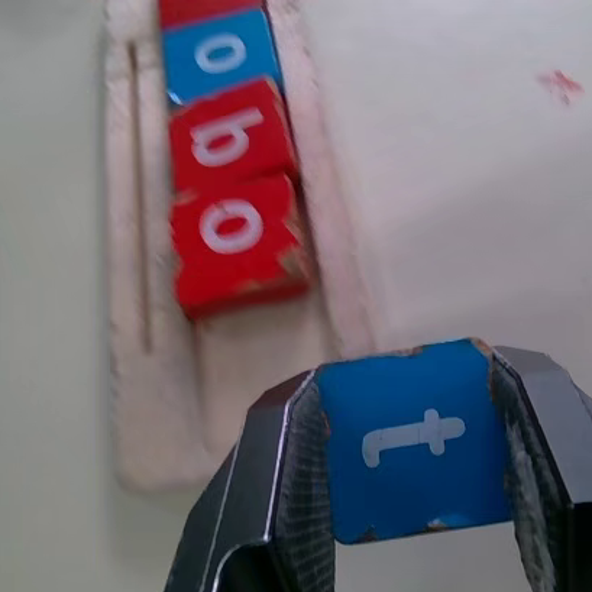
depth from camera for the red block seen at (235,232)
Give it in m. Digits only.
0.134
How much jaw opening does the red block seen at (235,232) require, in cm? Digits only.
2.8
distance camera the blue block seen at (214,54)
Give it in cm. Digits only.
15.5
